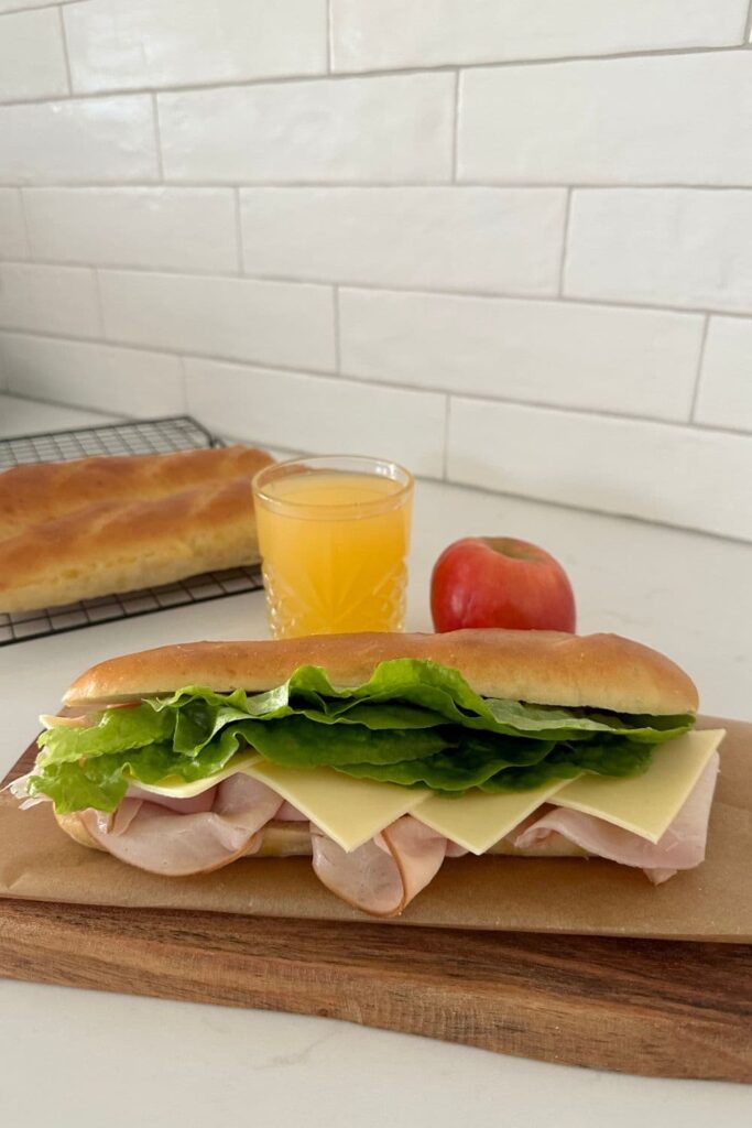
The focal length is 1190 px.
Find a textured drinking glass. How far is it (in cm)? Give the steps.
Pixel: (333, 544)
Edges: (333, 631), (335, 456)
Size in pixels = sqrt((335 - 333)^2 + (631 - 456)^2) = 175 px
Physical size ≈ 8.9 cm
Distance = focal length * physical size / size in pixels = 1190 * 8.9 / 175 = 60.5 cm
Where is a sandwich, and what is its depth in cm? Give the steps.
Pixel: (383, 759)
Edges: (17, 782), (716, 754)
Size in pixels = sqrt((716 - 17)^2 + (782 - 754)^2) = 700 px
Physical size ≈ 26.8 cm
Distance = focal length * physical size / size in pixels = 1190 * 26.8 / 700 = 45.6 cm
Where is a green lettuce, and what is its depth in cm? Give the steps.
Pixel: (344, 736)
Edges: (42, 745), (691, 722)
Size in pixels = sqrt((691 - 42)^2 + (745 - 722)^2) = 649 px
Physical size ≈ 24.9 cm
Distance = focal length * physical size / size in pixels = 1190 * 24.9 / 649 = 45.7 cm
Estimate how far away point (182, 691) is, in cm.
45.8
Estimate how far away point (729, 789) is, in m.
0.488
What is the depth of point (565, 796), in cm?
45.3
